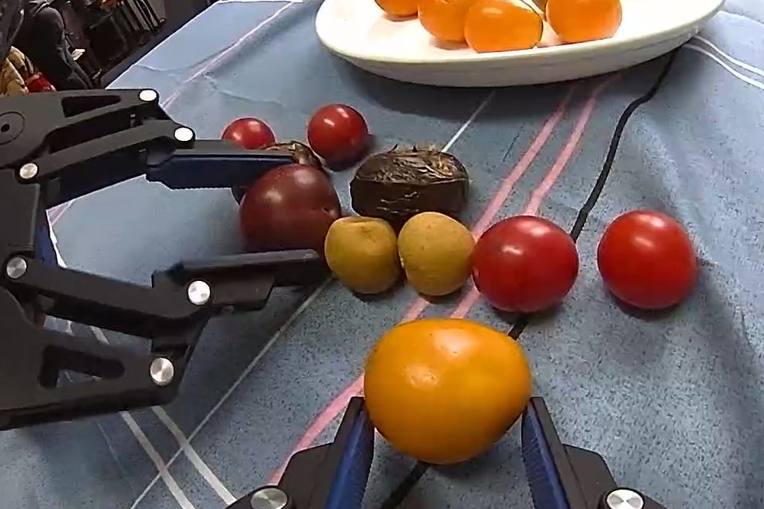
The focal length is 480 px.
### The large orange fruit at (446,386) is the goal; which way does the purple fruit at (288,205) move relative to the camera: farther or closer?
closer

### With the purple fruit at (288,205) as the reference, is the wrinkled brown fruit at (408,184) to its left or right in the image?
right

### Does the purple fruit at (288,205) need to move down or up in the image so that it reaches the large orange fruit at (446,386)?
down

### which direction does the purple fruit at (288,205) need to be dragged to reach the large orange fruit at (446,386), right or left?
right

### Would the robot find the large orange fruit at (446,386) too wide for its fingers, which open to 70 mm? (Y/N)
N

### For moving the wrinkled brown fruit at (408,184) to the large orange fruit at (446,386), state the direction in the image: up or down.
down

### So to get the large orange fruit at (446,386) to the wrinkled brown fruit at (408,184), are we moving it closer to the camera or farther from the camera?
farther

